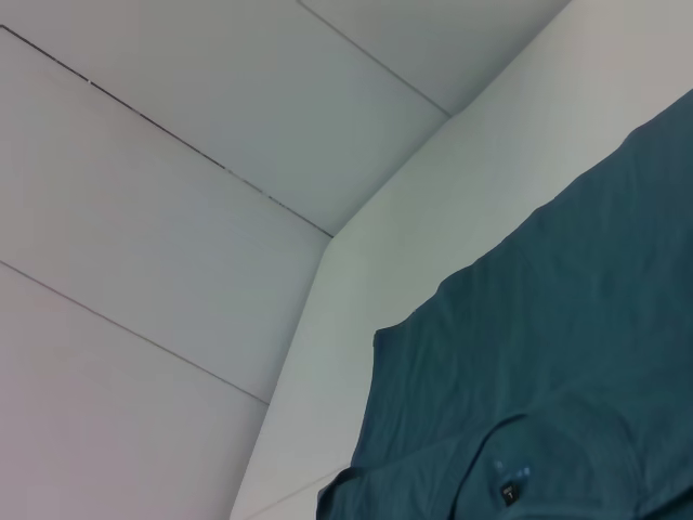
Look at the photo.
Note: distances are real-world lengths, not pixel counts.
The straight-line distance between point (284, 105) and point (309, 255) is 0.311 metres.
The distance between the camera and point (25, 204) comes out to 1.030 metres.
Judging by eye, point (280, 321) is 1.209 metres from the camera.
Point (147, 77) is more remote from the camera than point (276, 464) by 0.202 metres.
